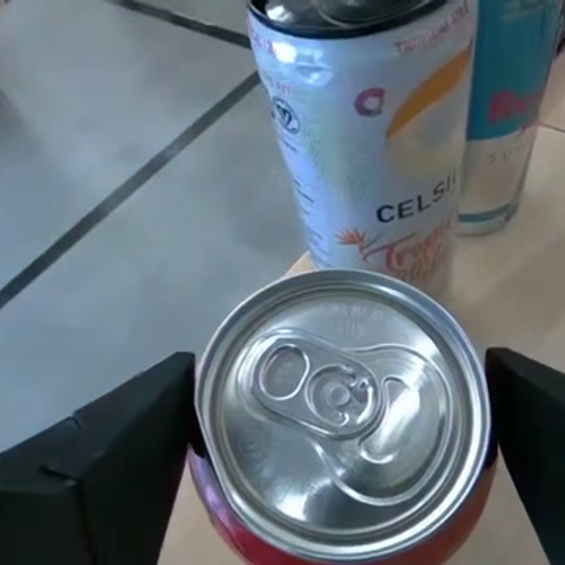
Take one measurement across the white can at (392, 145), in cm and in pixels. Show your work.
Actual size ≈ 5.2 cm
Edge pixels: (280, 145), (463, 145)
Size in pixels = 463 - 280 = 183 px
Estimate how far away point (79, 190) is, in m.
1.850
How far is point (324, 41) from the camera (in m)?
0.111
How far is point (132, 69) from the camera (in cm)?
224.6
